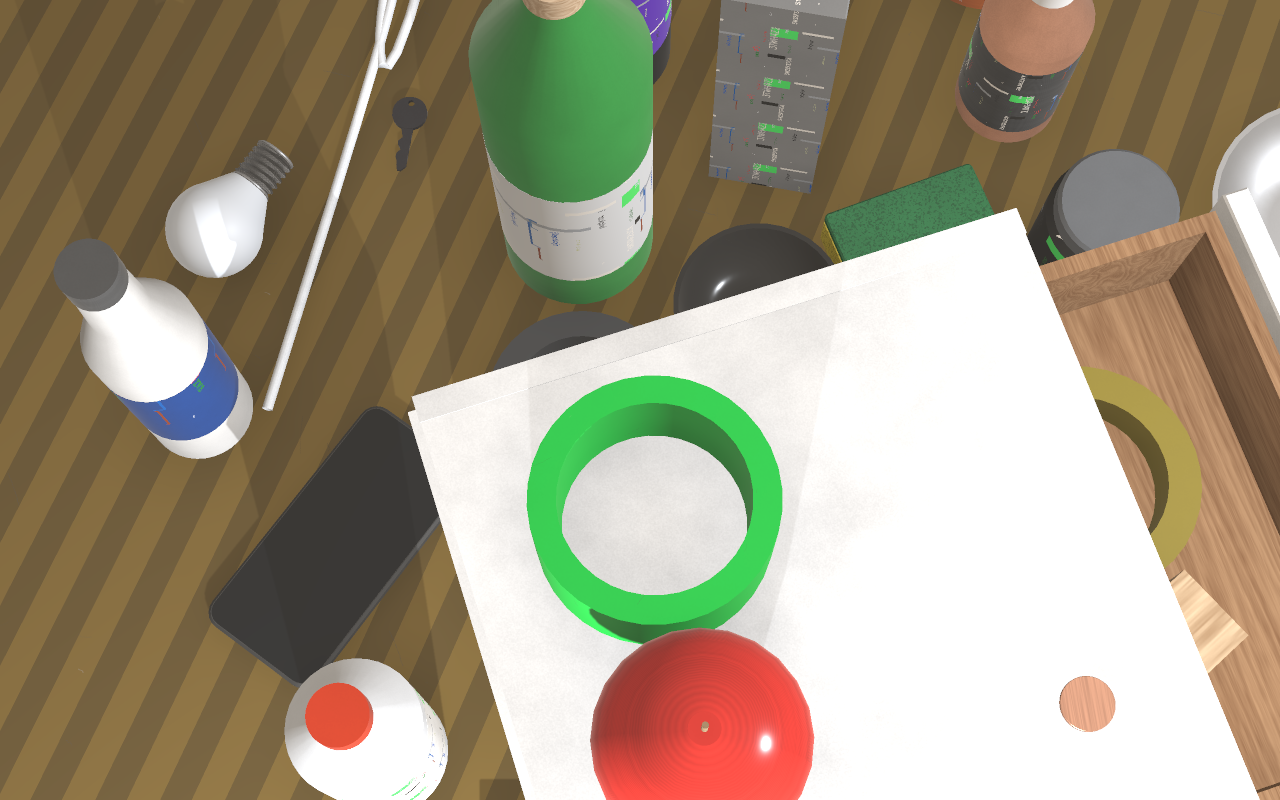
The bottle at pixel x=155, y=353 lies at roughly 0.931 m from the camera.
From the lens, the coin at pixel x=1087, y=704 is about 0.744 m away.
The estimated distance from pixel x=690, y=225 to the bulb at pixel x=225, y=215 is 0.270 m.
